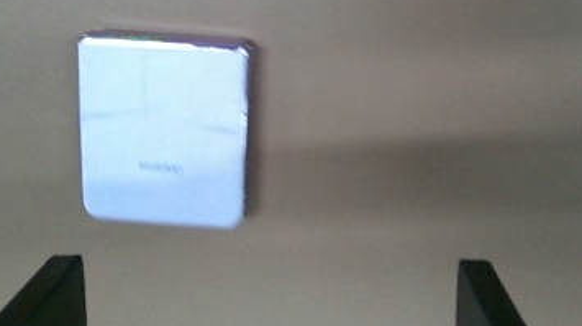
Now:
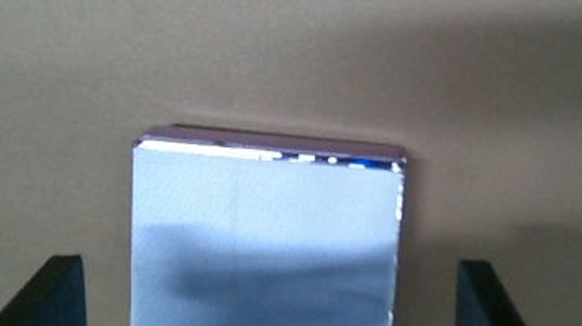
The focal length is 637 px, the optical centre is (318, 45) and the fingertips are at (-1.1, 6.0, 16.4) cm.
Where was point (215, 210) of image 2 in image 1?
[132, 81]
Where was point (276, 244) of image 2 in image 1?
[171, 101]
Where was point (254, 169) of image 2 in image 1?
[156, 55]
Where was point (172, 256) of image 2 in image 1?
[107, 111]
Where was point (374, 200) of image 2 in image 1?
[227, 69]
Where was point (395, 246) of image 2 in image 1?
[243, 98]
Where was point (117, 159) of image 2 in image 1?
[66, 53]
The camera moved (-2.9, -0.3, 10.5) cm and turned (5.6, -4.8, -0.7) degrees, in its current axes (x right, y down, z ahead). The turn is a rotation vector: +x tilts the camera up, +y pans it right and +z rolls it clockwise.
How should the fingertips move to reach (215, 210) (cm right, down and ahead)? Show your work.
In image 1: (132, 81)
Lens distortion: small
Corrected for the turn = (132, 81) rotated by (-5.6, 4.8, 0.7) degrees = (186, 141)
Shift in y = 141 − 210 = -69 px
Pixels from centre = 141 − 45 = 96 px
Depth = (focal length × move down − pixels from centre × move ahead) ÷ shift = (637 × (-0.3) − 96 × 10.5) ÷ (-69) = (-191.1 − 1008) ÷ (-69) = -1199.1 ÷ (-69) = 17.4 cm
Right of the camera = (x − centre x) × depth ÷ focal length = (215 − 318) × 17.4 ÷ 637 = -2.8 cm
Down from the camera = (y − centre y) × depth ÷ focal length = (210 − 45) × 17.4 ÷ 637 = 4.5 cm
From the fingertips = (right, down, depth) − fingertips = (-2.8, 4.5, 17.4) − (-1.1, 6.0, 16.4) = (-1.7, -1.5, 1.0) cm
Between the fingers? maybe
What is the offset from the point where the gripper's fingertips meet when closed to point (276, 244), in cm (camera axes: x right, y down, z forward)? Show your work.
In image 1: (171, 101)
Lens distortion: small
Corrected for the turn = (171, 101) rotated by (-5.6, 4.8, 0.7) degrees = (224, 162)
Shift in y = 162 − 244 = -82 px
Pixels from centre = 162 − 45 = 117 px
Depth = (focal length × move down − pixels from centre × move ahead) ÷ shift = (637 × (-0.3) − 117 × 10.5) ÷ (-82) = (-191.1 − 1228.5) ÷ (-82) = -1419.6 ÷ (-82) = 17.3 cm
Right of the camera = (x − centre x) × depth ÷ focal length = (276 − 318) × 17.3 ÷ 637 = -1.1 cm
Down from the camera = (y − centre y) × depth ÷ focal length = (244 − 45) × 17.3 ÷ 637 = 5.4 cm
From the fingertips = (right, down, depth) − fingertips = (-1.1, 5.4, 17.3) − (-1.1, 6.0, 16.4) = (0.0, -0.6, 0.9) cm
Between the fingers? maybe
